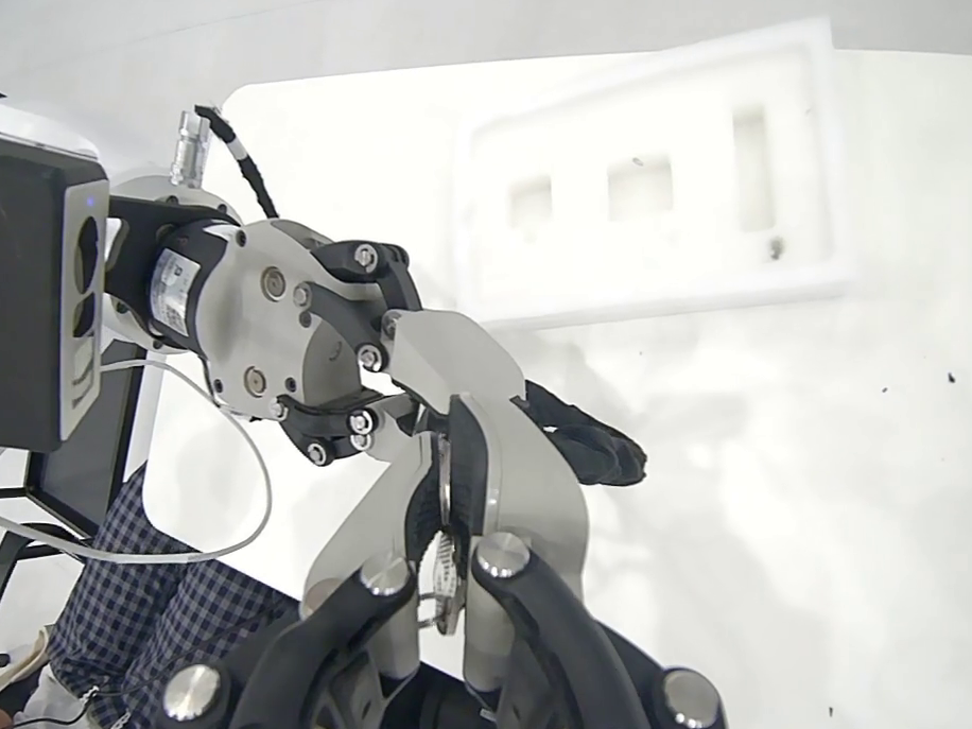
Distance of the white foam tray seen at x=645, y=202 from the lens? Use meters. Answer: It's roughly 0.407 meters from the lens.
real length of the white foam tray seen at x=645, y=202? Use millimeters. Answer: I'd guess 307 millimeters.
